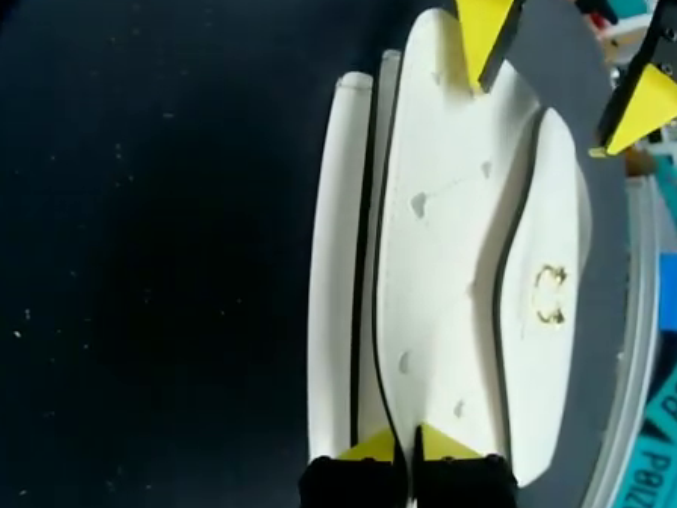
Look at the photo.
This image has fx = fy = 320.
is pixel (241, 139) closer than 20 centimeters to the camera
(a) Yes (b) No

a

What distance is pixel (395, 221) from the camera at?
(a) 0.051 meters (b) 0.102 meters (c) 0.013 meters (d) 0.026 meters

b

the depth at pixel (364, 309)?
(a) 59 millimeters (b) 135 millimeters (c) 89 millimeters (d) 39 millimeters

b

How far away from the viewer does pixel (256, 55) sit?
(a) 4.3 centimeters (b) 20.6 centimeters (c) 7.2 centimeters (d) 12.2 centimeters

d

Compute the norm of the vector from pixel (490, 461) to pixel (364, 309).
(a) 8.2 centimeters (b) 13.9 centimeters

a

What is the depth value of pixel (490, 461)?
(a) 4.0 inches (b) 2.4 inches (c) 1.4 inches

b

